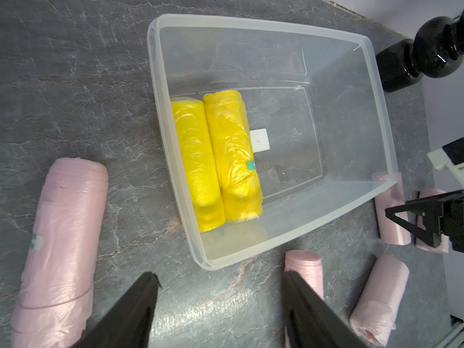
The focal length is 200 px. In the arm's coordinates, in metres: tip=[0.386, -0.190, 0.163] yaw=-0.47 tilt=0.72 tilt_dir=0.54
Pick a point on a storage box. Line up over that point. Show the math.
Storage box: at (296, 120)
Going straight down, the gripper lands at: (162, 233)
Error right in the image: about 0.215 m
Error up in the image: about 0.156 m
Image right, in the arm's axes = (cos(yaw), sin(yaw)) = (cos(-0.47), sin(-0.47)) = (0.892, -0.453)
Image up, in the arm's axes = (-sin(yaw), cos(yaw)) = (0.453, 0.892)
Move = error right * image right + error up * image up = 0.215 * (0.892, -0.453) + 0.156 * (0.453, 0.892) = (0.262, 0.042) m
New position = tip + move = (0.386, -0.190) + (0.262, 0.042) = (0.648, -0.148) m
Length of the move = sqrt(0.262^2 + 0.042^2) = 0.265 m
Lined up to begin with (within 0.02 m)? 0.265 >= 0.02, so no
